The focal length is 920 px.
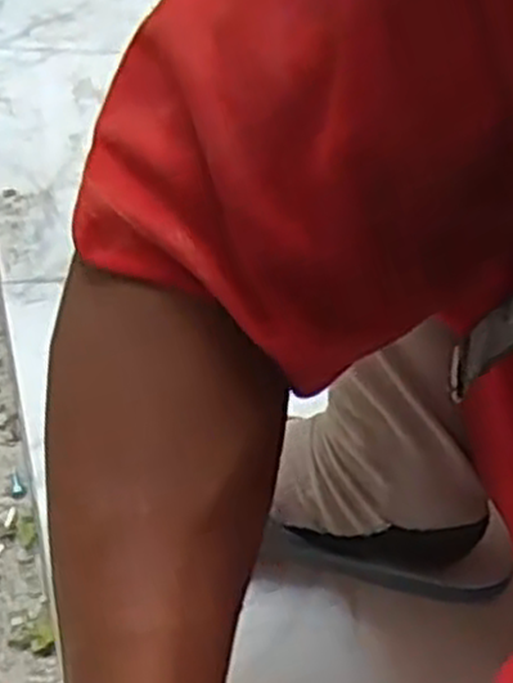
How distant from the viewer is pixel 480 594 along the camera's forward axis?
532 millimetres

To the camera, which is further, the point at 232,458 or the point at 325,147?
the point at 232,458

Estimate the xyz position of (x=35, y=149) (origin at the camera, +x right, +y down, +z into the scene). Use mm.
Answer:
(-194, -168, 798)

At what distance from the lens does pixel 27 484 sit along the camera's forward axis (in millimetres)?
547

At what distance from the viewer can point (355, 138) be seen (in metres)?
0.224

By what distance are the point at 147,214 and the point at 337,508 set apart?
0.906 feet

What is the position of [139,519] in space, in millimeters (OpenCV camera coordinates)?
(-32, 49, 251)

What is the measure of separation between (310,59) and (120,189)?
0.064 m

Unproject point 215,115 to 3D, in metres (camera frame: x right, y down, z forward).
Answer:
(-0.011, -0.057, 0.236)

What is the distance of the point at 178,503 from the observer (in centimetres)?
25.4

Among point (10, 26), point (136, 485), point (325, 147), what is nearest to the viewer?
point (325, 147)

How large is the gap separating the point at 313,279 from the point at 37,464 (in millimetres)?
342

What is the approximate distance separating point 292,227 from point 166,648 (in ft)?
0.380

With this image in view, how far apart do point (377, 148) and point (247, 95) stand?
0.111 feet

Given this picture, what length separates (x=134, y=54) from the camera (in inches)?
10.35

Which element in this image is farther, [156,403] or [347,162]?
[156,403]

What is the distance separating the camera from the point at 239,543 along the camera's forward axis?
273 mm

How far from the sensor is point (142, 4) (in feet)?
3.589

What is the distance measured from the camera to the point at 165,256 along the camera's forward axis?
250mm

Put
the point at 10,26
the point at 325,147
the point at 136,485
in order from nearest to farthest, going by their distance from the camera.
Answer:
the point at 325,147, the point at 136,485, the point at 10,26

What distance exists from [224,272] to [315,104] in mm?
50

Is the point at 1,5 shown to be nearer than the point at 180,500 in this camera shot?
No

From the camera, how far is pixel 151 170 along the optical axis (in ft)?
0.816
